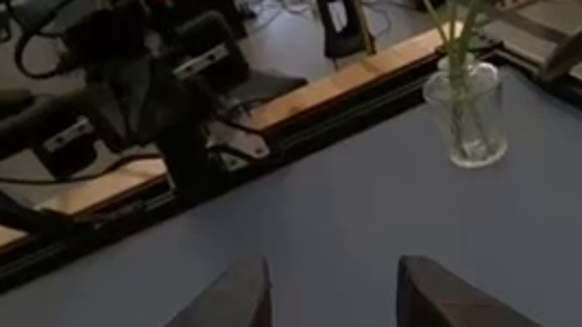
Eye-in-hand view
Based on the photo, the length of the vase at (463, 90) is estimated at 3.7 inches.
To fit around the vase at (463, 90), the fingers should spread 2.3 inches.
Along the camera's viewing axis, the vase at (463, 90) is 24.9 inches out.
